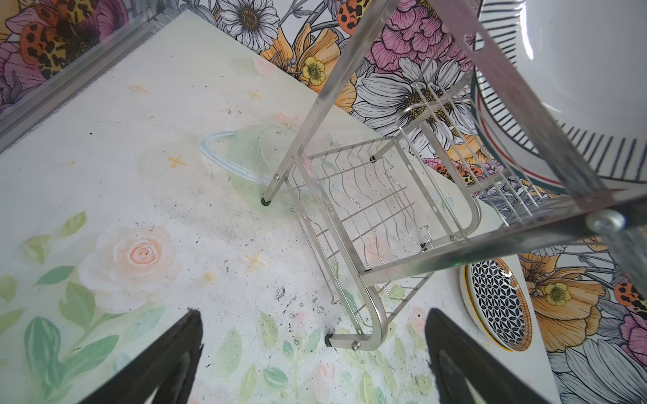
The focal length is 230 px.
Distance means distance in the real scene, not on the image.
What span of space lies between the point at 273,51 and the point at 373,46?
0.23m

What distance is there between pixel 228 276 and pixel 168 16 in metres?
0.52

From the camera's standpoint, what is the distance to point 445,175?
28.65 inches

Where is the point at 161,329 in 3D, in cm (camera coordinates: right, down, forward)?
(-17.7, 14.6, 26.3)

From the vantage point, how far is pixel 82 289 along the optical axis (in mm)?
246

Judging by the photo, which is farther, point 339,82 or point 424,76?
point 424,76

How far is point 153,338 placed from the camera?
25.6cm

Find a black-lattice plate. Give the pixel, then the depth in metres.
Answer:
(497, 307), 0.545 metres

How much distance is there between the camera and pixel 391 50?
48.4cm

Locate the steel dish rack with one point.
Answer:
[384,216]

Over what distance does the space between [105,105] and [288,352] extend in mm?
426

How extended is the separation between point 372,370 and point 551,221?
0.35 metres

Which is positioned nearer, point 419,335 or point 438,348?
point 438,348

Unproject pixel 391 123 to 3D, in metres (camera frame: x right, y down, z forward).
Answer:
(0.207, -0.181, 0.621)

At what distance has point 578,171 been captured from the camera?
10.8cm

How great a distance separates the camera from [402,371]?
1.241 ft

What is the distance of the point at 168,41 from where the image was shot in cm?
43.6

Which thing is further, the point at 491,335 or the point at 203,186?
the point at 491,335

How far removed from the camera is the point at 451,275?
54.1 cm
